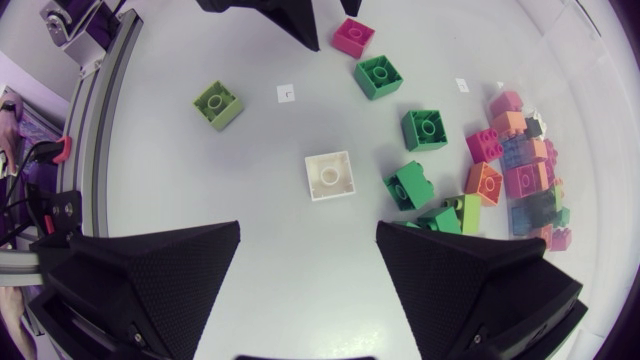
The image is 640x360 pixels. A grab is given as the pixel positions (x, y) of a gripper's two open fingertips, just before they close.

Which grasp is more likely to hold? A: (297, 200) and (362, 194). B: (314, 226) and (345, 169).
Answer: A

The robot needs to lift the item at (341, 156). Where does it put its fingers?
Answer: [[294, 185], [360, 173]]

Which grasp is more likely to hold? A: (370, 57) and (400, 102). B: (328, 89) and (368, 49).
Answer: A

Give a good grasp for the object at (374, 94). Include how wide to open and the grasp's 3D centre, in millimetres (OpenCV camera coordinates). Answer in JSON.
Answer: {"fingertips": [[345, 106], [403, 66]], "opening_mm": 82, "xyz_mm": [62, -79, 196]}

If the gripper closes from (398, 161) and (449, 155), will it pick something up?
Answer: No

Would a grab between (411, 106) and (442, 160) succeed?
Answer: Yes

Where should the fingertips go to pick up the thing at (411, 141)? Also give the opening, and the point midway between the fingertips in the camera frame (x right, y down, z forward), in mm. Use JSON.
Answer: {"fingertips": [[386, 131], [447, 131]], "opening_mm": 66, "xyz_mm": [98, -34, 187]}

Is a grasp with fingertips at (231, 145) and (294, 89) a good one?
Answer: No

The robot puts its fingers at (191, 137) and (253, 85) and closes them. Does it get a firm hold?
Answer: Yes

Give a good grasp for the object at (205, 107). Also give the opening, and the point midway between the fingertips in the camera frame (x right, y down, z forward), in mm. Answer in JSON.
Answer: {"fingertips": [[200, 133], [238, 85]], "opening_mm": 57, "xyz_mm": [-83, -54, 190]}

